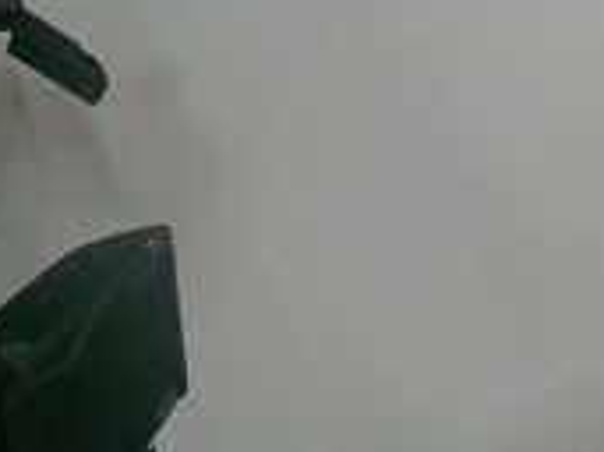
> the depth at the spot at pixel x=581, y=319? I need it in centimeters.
approximately 30.0cm
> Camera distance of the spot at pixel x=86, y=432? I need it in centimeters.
approximately 7.6cm
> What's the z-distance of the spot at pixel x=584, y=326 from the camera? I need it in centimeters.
approximately 29.8cm
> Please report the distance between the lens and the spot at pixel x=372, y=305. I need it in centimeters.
approximately 31.2cm
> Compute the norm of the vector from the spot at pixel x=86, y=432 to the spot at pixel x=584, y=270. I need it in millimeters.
approximately 273mm
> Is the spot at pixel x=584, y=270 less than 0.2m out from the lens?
nope
